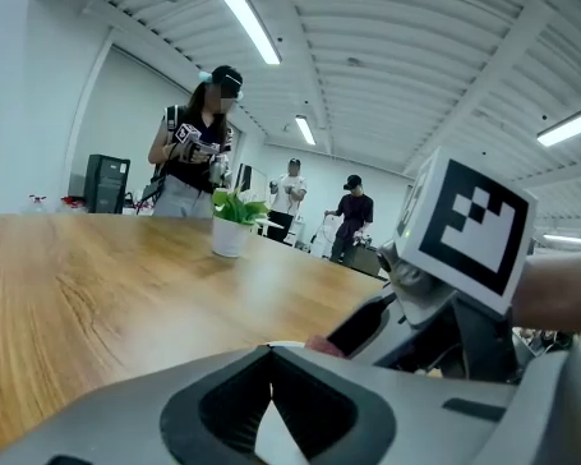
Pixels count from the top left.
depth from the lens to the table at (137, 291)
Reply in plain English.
The camera sees the table at (137, 291) at a depth of 21.0 centimeters.
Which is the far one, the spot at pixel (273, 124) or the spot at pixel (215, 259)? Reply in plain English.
Between the spot at pixel (273, 124) and the spot at pixel (215, 259), the greater distance from the camera belongs to the spot at pixel (273, 124).
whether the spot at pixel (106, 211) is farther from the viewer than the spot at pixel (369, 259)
No
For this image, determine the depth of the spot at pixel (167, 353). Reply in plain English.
The depth of the spot at pixel (167, 353) is 14.2 centimeters.
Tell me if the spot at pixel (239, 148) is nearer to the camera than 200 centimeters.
No
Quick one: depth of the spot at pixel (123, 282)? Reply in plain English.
By my estimate, the spot at pixel (123, 282) is 21.3 centimeters from the camera.
